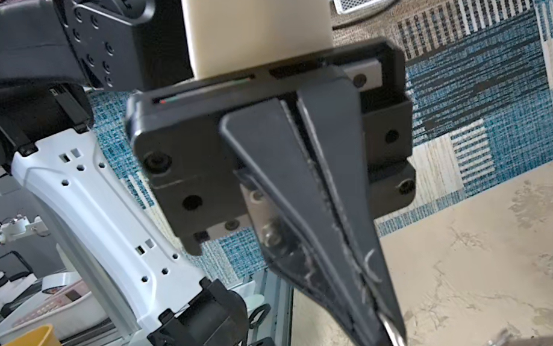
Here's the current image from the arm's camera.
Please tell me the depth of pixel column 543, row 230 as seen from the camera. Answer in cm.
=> 48.4cm.
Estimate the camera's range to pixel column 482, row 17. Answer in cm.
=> 64.6cm.
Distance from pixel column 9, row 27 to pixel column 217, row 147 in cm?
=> 26.7cm.
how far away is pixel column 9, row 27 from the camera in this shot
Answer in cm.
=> 34.4cm.
